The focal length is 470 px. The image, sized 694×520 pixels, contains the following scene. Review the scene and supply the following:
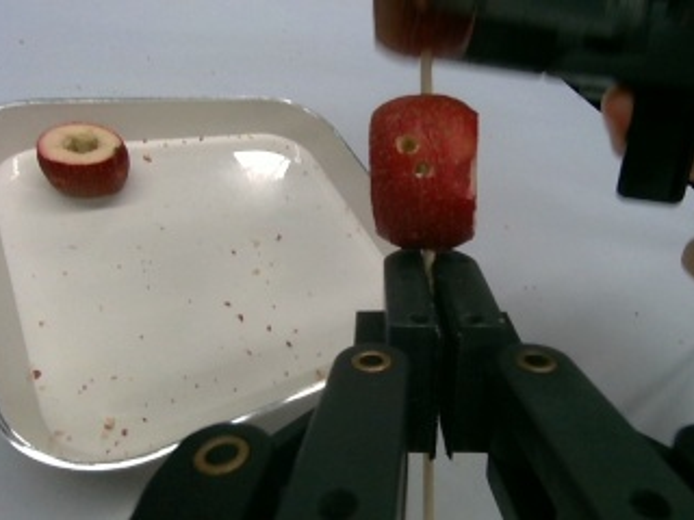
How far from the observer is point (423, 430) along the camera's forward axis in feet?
0.25

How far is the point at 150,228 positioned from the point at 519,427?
6.40 inches

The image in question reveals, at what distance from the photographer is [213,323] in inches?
6.57

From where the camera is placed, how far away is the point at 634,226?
0.31 meters

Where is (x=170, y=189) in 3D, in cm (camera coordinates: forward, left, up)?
(20.1, 7.3, 2.9)

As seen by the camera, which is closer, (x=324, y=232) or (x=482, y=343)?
(x=482, y=343)

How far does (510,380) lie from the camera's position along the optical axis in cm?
6.2

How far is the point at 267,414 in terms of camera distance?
0.15 m

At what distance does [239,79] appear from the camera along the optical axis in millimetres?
278

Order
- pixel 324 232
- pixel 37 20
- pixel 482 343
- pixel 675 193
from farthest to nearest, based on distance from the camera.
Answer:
pixel 37 20 > pixel 324 232 > pixel 675 193 > pixel 482 343

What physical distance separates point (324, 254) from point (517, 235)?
0.401 feet

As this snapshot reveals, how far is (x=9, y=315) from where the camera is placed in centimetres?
14.7

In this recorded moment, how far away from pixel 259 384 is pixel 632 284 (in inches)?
8.87

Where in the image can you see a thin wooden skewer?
[423, 74]

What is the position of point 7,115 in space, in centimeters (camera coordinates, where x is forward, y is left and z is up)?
(18.4, 12.7, 5.4)

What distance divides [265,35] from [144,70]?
0.330 feet

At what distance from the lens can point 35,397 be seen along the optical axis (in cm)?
13.6

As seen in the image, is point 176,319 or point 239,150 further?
point 239,150
